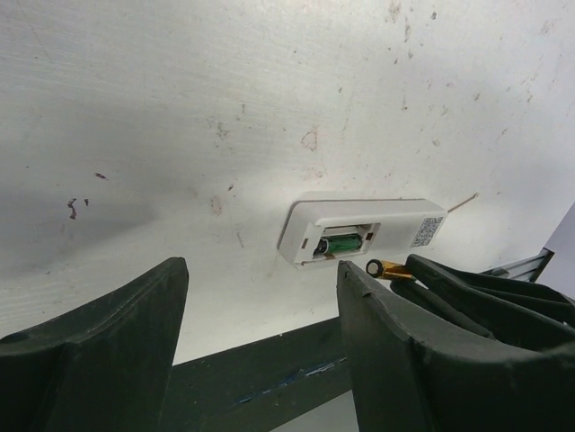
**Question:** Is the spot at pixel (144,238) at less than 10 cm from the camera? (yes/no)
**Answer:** no

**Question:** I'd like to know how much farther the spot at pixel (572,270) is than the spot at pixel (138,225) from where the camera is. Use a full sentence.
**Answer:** From the camera, the spot at pixel (572,270) is more distant than the spot at pixel (138,225) by 54.8 cm.

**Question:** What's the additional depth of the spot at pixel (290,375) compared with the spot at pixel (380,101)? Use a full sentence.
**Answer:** The camera's distance to the spot at pixel (290,375) is greater than its distance to the spot at pixel (380,101) by 10.9 cm.

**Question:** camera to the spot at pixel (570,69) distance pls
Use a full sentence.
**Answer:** In camera coordinates, the spot at pixel (570,69) has a depth of 35.7 cm.

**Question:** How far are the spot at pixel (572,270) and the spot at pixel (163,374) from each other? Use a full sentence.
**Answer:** The spot at pixel (572,270) and the spot at pixel (163,374) sit about 81.3 cm from each other.

